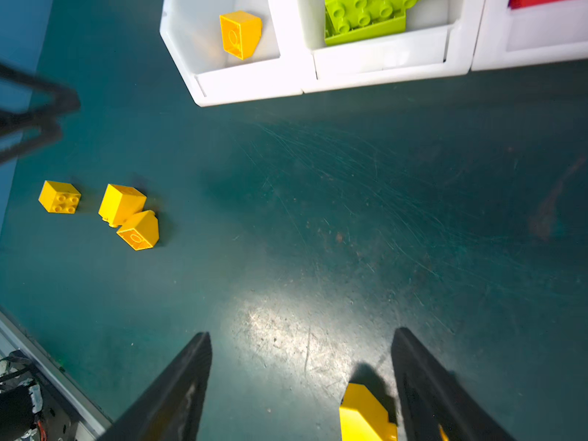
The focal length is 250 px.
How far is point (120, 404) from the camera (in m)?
0.309
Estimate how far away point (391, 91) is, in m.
0.211
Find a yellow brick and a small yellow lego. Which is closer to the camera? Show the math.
Yellow brick: at (137, 232), depth ≈ 29.0 cm
Small yellow lego: at (59, 198), depth ≈ 35.7 cm
Compare the depths: 29.0 < 35.7
Closer: yellow brick
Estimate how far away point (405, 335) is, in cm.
8.7
